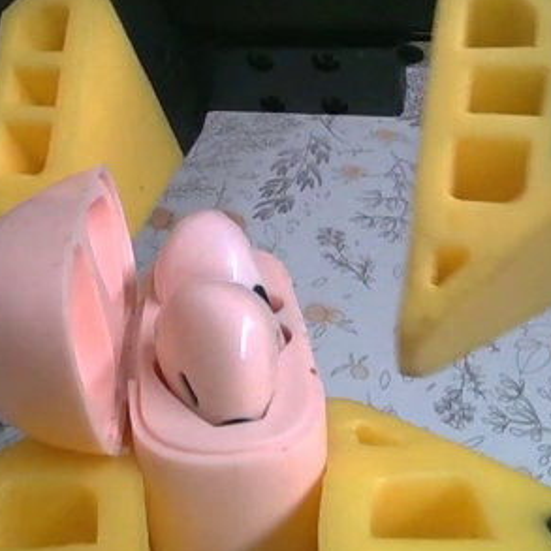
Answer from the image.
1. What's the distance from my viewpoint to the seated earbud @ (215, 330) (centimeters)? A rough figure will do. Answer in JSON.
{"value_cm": 7}
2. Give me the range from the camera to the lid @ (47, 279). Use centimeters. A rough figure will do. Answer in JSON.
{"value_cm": 7}
